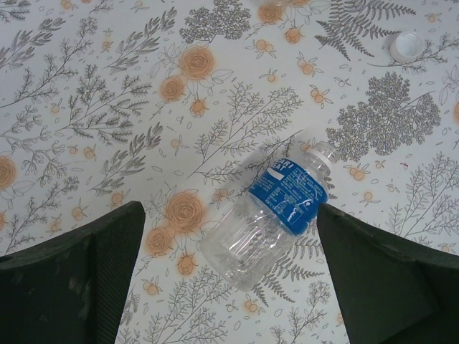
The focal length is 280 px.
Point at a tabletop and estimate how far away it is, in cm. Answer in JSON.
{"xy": [87, 94], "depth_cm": 32.8}
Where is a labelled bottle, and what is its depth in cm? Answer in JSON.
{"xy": [287, 197], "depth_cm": 24.6}
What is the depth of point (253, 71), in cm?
32.4
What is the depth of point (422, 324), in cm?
6.6
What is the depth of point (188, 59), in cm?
32.8
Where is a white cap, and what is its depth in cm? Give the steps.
Position in the image: (407, 44)
Opposite edges: (396, 37), (416, 57)
Size in the image = √((416 − 396)² + (57 − 37)²) = 28 px
Real size ≈ 3.2 cm
Depth = focal length × real size ÷ size in the image = 280 × 3.2 ÷ 28 = 32.0 cm
